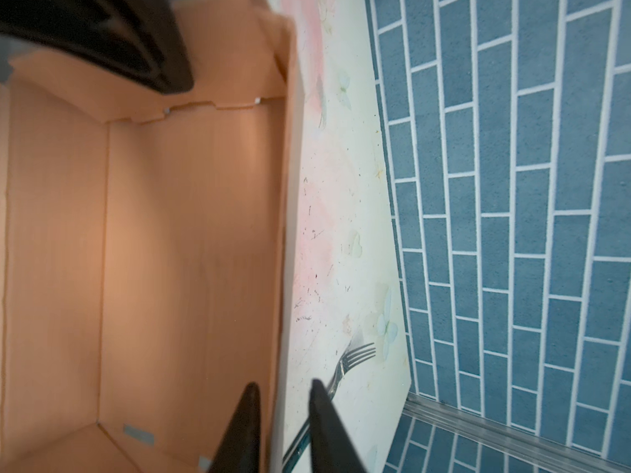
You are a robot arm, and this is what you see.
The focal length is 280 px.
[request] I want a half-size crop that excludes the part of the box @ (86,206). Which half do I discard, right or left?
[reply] left
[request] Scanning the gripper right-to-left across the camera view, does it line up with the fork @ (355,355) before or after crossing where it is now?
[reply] before
